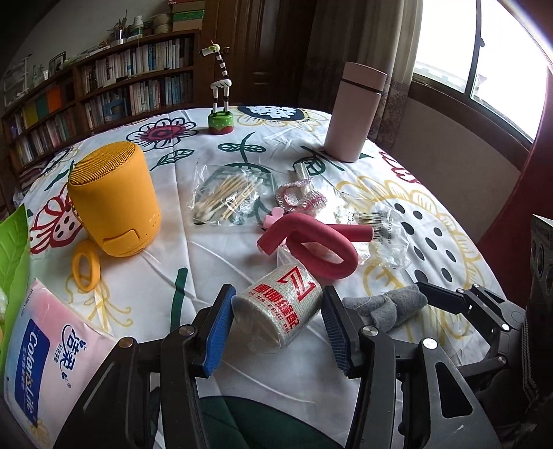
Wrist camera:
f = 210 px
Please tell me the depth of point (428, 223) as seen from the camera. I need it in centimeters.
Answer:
~23.9 centimeters
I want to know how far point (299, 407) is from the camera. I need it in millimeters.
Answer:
~100 millimeters
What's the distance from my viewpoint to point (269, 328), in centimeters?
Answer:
~9.4 centimeters
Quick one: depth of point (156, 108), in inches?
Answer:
~40.1 inches
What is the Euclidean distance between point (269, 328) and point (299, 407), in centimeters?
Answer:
~6.6 centimeters
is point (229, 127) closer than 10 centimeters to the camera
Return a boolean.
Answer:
False
